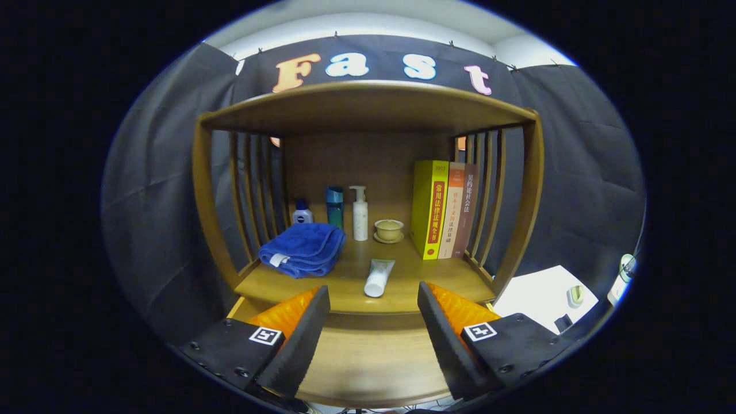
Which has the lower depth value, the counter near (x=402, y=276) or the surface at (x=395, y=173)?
the counter near (x=402, y=276)
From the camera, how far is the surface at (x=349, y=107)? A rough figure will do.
about 293 millimeters
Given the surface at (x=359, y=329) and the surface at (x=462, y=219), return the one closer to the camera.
the surface at (x=359, y=329)
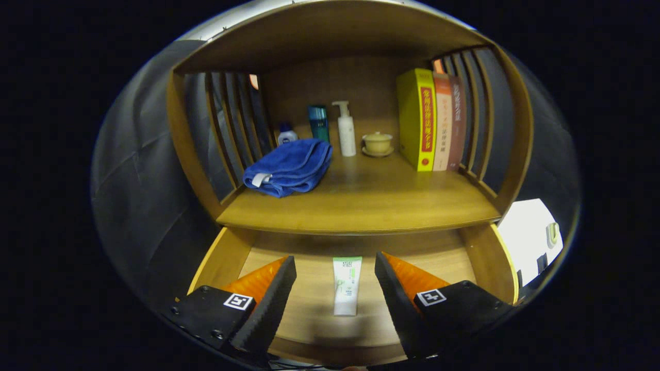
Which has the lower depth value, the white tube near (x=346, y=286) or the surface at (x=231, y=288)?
the surface at (x=231, y=288)
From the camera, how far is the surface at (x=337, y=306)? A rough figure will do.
about 213 millimeters
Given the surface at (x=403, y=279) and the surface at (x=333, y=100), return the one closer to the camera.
the surface at (x=403, y=279)
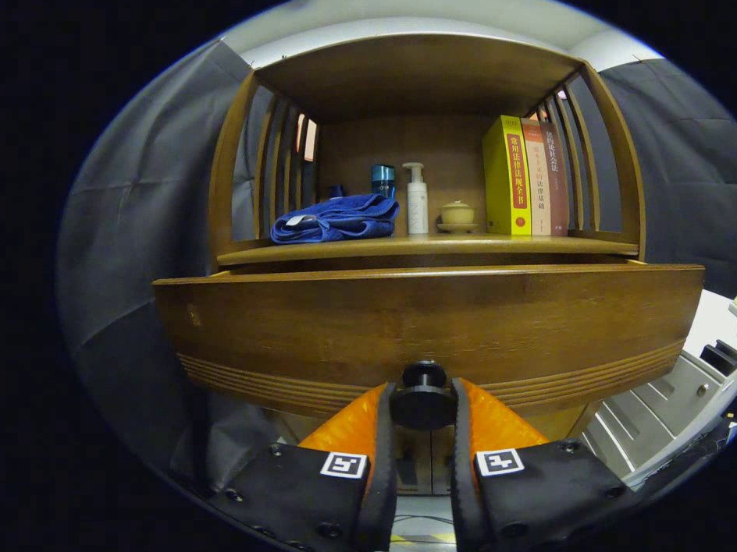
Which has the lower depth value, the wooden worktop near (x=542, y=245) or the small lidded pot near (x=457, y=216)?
the wooden worktop
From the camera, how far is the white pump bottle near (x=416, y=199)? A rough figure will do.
about 556 millimeters
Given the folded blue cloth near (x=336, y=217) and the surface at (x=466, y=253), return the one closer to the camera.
the surface at (x=466, y=253)
